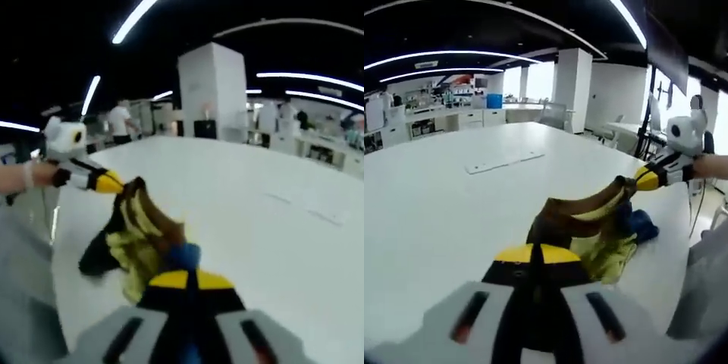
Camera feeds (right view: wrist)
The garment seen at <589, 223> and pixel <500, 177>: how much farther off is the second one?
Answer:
About 28.2 cm.
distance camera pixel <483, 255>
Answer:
About 22.1 cm from the camera.
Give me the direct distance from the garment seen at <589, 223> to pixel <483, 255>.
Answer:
Roughly 17.3 cm.
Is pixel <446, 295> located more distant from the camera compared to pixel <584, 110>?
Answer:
no
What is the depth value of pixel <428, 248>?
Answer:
Roughly 20.1 cm from the viewpoint.
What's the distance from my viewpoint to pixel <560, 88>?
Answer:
Its depth is about 413.6 cm.
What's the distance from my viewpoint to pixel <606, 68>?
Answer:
Roughly 395.2 cm from the viewpoint.
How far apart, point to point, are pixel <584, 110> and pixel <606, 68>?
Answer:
I get 176.9 cm.
